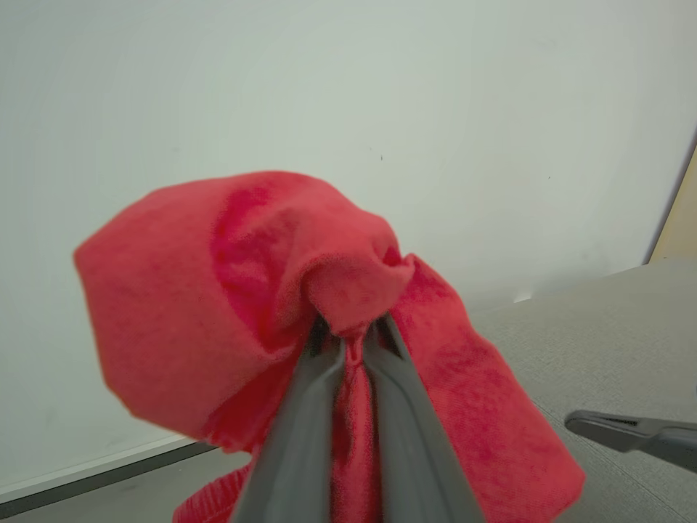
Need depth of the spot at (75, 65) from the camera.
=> 441 mm
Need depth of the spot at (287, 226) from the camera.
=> 90 mm
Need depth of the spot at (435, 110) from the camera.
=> 736 mm
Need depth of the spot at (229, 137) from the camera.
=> 562 mm
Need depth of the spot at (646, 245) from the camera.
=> 1524 mm
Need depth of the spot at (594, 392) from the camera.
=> 486 mm
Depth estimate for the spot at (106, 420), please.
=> 614 mm
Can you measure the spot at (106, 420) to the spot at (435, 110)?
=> 869 mm
